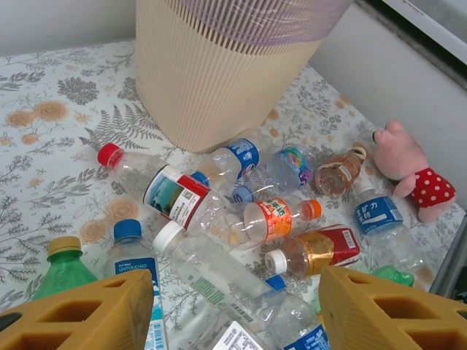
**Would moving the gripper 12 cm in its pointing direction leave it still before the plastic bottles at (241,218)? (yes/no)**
yes

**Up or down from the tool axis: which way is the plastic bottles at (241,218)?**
down

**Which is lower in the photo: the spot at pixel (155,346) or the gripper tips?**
the spot at pixel (155,346)

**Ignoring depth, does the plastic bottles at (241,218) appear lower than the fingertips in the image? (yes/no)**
no

